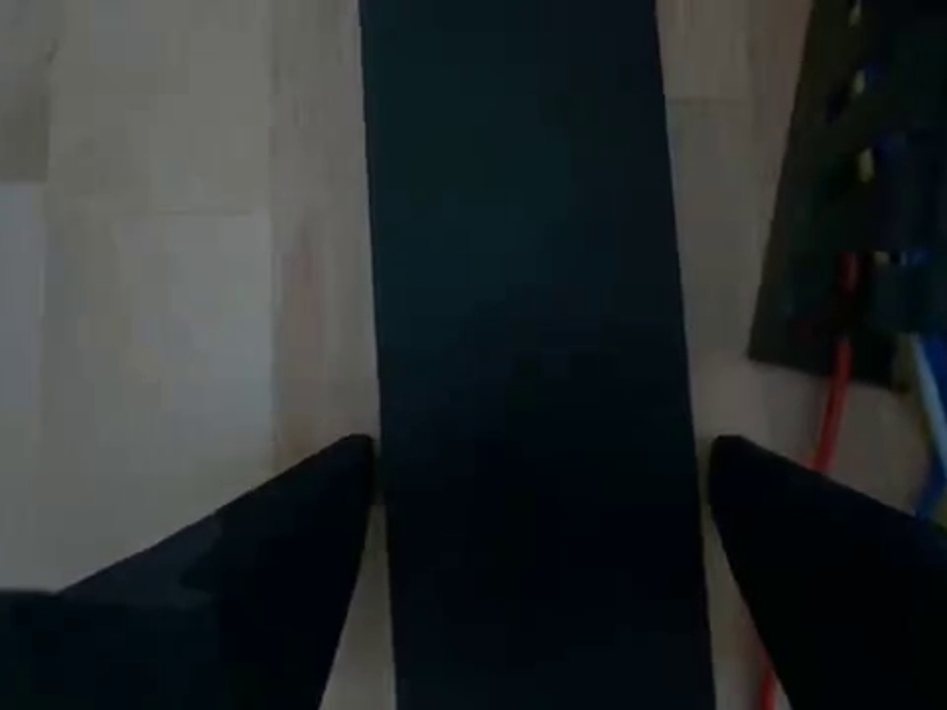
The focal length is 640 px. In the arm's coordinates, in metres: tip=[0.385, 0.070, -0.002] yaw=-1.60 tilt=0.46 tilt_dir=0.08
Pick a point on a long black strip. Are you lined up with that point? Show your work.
Long black strip: at (541, 466)
Where the gripper would land: (541, 467)
Gap right in the image ~ 0.000 m
Gap up in the image ~ 0.001 m
Image right, in the arm's axes = (cos(yaw), sin(yaw)) = (cos(-1.60), sin(-1.60)) = (-0.029, -1.000)
Image up, in the arm's axes = (-sin(yaw), cos(yaw)) = (1.000, -0.029)
Move = gap right * image right + gap up * image up = 0.000 * (-0.029, -1.000) + 0.001 * (1.000, -0.029) = (0.001, 0.000) m
Target = tip + move = (0.385, 0.070) + (0.001, 0.000) = (0.386, 0.070) m
Length of the move = sqrt(0.001**2 + 0.000**2) = 0.001 m
Lined up (within 0.02 m)? 0.001 < 0.02, so yes
